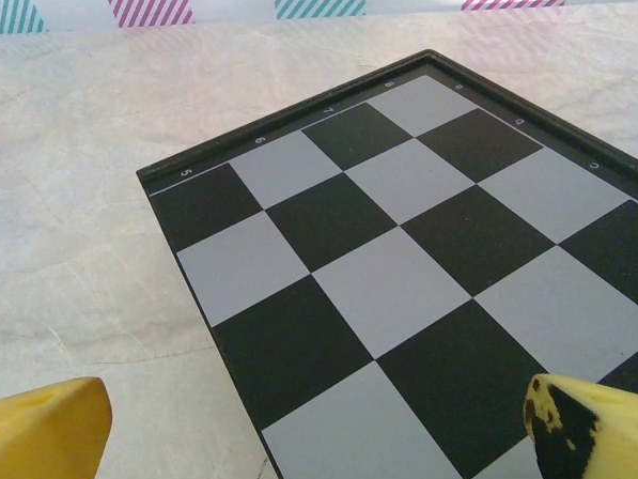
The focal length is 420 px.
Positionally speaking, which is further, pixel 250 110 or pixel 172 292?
pixel 250 110

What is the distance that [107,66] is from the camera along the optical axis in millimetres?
368

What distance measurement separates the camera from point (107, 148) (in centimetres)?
28.7

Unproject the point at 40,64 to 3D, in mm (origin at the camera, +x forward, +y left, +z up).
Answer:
(386, 262, 164)

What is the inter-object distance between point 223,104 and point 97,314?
0.585ft

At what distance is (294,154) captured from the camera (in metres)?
0.20

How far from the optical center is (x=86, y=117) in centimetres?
31.8

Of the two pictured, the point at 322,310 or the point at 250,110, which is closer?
the point at 322,310

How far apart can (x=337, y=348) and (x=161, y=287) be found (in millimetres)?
111

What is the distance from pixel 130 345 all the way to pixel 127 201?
99 mm

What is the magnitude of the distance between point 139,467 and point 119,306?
7.7 cm

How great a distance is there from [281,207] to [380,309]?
0.206ft

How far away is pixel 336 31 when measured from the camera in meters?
0.37

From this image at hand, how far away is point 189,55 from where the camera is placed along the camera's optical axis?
366mm

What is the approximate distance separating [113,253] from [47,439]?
166 mm

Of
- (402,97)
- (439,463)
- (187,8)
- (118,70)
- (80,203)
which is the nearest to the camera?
(439,463)

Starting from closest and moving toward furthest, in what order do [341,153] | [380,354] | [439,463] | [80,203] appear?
[439,463]
[380,354]
[341,153]
[80,203]

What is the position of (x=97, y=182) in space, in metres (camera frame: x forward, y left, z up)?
(0.265, 0.142, 0.037)

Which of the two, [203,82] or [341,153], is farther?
[203,82]

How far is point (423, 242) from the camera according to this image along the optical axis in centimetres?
15.8

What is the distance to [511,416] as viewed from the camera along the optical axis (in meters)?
0.12

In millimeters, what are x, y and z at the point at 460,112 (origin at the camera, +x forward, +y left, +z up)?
(207, -69, 62)

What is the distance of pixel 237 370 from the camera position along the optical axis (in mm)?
133
